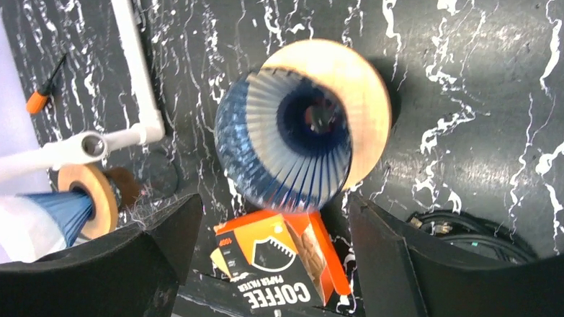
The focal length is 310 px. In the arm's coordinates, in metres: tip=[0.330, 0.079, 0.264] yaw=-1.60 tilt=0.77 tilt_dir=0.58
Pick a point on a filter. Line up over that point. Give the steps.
Filter: at (283, 144)
Spot straight below the gripper: (330, 163)
Error right in the image ≈ -0.047 m
Error up in the image ≈ 0.006 m
Image right, in the arm's axes = (cos(yaw), sin(yaw)) = (cos(-1.60), sin(-1.60)) = (-0.029, -1.000)
Image up, in the arm's axes = (-sin(yaw), cos(yaw)) = (1.000, -0.029)
Move = error right · image right + error up · image up = -0.047 · (-0.029, -1.000) + 0.006 · (1.000, -0.029) = (0.007, 0.047) m
New position = tip + move = (0.330, 0.079) + (0.007, 0.047) = (0.337, 0.126) m
Distance to move = √(0.007² + 0.047²) = 0.048 m
Lined up before moving (within 0.02 m)? 0.048 ≥ 0.02, so no
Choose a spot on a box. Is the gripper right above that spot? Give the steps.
Box: at (274, 254)
Spot straight below the gripper: (330, 163)
Error right in the image ≈ -0.120 m
Error up in the image ≈ -0.170 m
Image right, in the arm's axes = (cos(yaw), sin(yaw)) = (cos(-1.60), sin(-1.60)) = (-0.029, -1.000)
Image up, in the arm's axes = (-sin(yaw), cos(yaw)) = (1.000, -0.029)
Move = error right · image right + error up · image up = -0.120 · (-0.029, -1.000) + (-0.170) · (1.000, -0.029) = (-0.167, 0.125) m
New position = tip + move = (0.330, 0.079) + (-0.167, 0.125) = (0.163, 0.204) m
Distance to move = √((-0.167)² + 0.125²) = 0.209 m
Lined up (within 0.02 m)? 0.209 ≥ 0.02, so no
